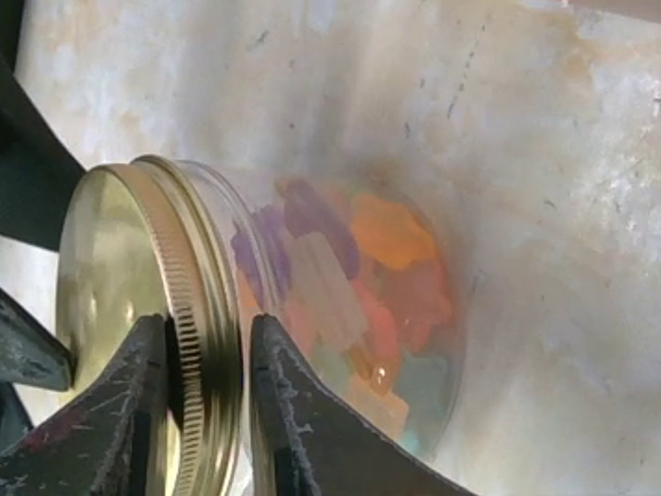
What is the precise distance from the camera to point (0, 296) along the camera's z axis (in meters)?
0.18

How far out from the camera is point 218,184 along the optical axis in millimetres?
167

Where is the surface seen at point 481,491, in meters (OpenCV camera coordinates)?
(0.032, 0.053, 0.181)

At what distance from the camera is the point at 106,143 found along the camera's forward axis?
0.34 metres

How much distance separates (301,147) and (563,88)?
0.285 ft

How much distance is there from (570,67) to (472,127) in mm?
27

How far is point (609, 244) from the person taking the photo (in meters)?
0.16

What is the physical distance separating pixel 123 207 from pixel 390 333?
6.3 centimetres

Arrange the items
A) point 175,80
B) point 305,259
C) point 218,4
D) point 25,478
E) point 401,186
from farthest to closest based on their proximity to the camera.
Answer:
point 175,80, point 218,4, point 401,186, point 305,259, point 25,478

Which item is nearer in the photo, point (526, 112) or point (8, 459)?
point (8, 459)

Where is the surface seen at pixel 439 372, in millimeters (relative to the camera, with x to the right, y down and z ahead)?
(24, 27, 183)

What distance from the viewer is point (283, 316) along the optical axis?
0.16 metres

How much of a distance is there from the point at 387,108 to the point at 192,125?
0.330 ft

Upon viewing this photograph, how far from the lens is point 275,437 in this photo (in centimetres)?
9.3

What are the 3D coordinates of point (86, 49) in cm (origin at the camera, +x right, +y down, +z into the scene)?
(-11.5, -9.3, 36.4)

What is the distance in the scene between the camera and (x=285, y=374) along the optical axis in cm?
11.3

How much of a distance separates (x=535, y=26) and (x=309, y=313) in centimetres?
7.6

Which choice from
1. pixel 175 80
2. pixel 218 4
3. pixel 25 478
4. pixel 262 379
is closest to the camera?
pixel 25 478

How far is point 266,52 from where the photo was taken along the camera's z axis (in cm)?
24.7

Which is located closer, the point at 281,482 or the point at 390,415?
the point at 281,482

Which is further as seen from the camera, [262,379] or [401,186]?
[401,186]

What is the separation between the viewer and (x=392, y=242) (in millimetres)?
185
